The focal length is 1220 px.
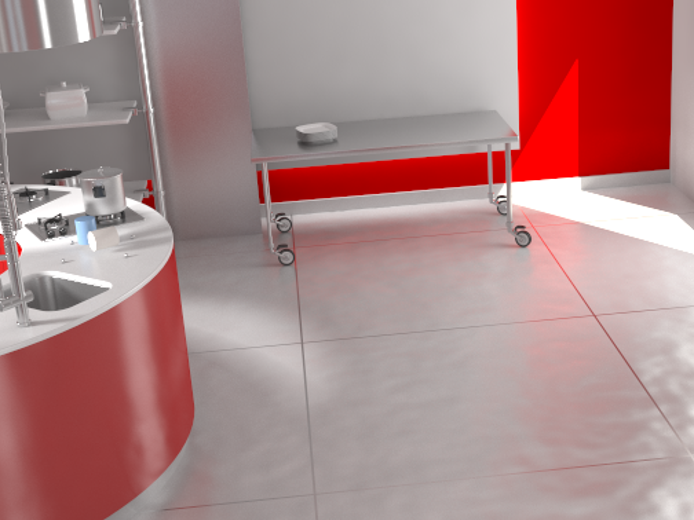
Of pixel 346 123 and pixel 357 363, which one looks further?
pixel 346 123

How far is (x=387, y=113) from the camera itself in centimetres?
774

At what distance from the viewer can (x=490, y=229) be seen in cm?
764

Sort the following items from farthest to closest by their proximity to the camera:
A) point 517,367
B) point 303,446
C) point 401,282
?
point 401,282 → point 517,367 → point 303,446

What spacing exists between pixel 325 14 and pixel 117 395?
12.1ft

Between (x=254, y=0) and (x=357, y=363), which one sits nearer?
(x=357, y=363)

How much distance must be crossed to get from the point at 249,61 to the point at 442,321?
2.29m

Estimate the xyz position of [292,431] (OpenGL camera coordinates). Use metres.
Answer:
(-0.23, -0.74, -5.26)

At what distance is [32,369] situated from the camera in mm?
4149

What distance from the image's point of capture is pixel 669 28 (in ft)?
26.2

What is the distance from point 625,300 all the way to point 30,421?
3.37m

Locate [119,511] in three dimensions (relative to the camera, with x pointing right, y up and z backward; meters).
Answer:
(-0.86, -0.95, -4.62)

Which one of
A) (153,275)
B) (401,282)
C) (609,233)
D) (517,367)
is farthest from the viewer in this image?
(609,233)

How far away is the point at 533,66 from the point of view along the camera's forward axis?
8.01 m

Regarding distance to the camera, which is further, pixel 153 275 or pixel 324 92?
pixel 324 92

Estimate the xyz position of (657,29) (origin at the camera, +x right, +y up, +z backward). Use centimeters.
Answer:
(204, 152, -798)

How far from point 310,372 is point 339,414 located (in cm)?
49

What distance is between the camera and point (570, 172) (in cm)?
827

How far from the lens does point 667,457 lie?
4.80 metres

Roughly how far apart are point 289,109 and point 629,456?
12.0 feet

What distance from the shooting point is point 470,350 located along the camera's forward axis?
19.4 feet

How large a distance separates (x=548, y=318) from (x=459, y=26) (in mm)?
2248

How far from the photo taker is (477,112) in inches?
303
